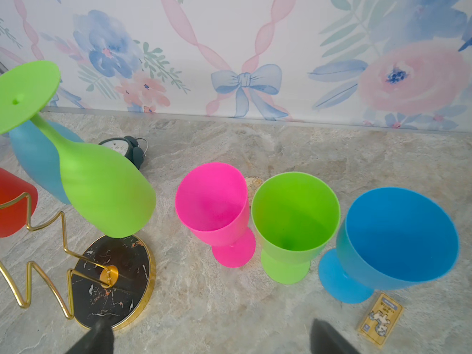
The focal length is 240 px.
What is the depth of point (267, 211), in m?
0.281
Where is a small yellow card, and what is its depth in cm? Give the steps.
Position in the image: (379, 321)
Edges: (368, 338), (395, 300)
Apparent size = √((395 − 368)² + (338 − 300)²) = 47 px
Real size ≈ 5.8 cm
Distance from the camera = focal length × real size ÷ apparent size = 240 × 5.8 ÷ 47 = 29.6 cm
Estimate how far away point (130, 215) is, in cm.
27.0
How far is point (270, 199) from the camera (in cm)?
27.4
